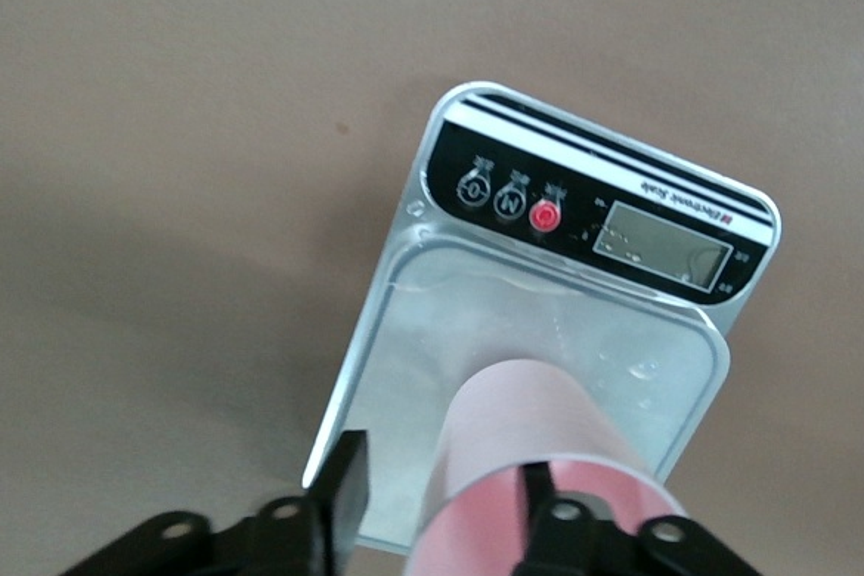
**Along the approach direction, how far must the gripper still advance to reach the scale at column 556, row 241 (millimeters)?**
It's 65 mm.

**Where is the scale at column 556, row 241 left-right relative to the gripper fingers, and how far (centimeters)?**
Estimate: 4.1 cm to the right.

